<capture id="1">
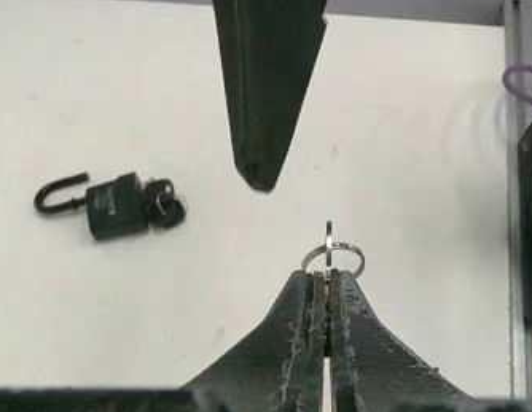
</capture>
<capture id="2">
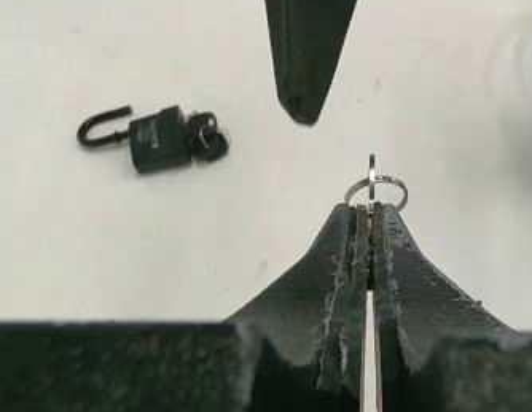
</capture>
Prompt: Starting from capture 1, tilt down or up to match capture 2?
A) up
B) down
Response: B

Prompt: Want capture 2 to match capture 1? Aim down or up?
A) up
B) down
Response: A

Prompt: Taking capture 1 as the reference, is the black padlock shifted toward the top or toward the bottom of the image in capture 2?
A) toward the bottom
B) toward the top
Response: B

